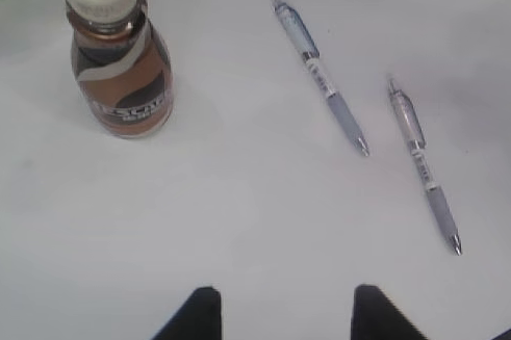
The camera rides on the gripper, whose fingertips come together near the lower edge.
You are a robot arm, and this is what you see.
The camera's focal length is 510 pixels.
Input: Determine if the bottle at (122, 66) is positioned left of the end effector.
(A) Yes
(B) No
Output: A
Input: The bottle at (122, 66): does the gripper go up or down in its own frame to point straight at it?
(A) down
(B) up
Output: B
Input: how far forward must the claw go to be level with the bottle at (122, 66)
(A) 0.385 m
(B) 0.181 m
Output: B
